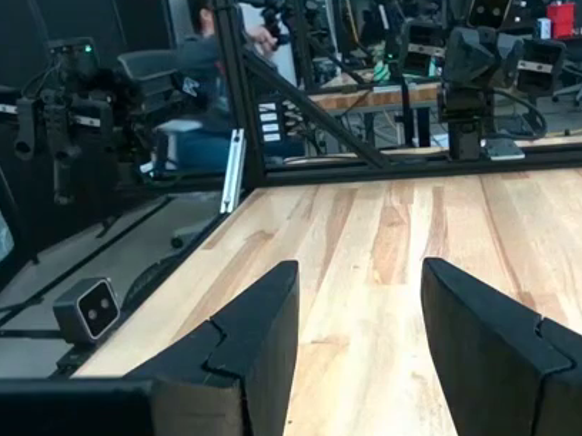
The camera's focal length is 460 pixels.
> Is point (240, 116) further away from the camera than point (238, 228)?
Yep.
> Estimate, in the real 3D scene, the distance from point (240, 116) to point (10, 69). A rough figure will do.
267 cm.
> From where this photo was taken, how far away is point (559, 425)? A rough figure will do.
5 cm.
> Quick one: depth of point (44, 96)? A rough figure will do.
75 cm.
